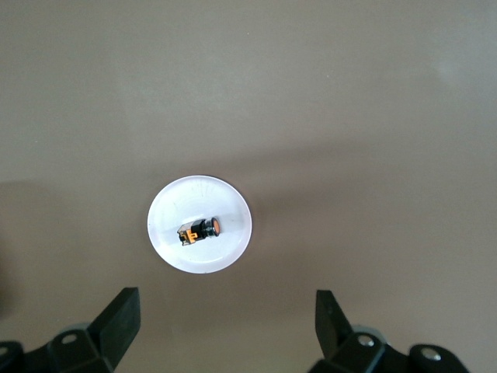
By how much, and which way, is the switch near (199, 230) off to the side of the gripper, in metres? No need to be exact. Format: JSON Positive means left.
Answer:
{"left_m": 0.07}
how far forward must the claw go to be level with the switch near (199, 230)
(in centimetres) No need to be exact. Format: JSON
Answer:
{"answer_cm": 35}
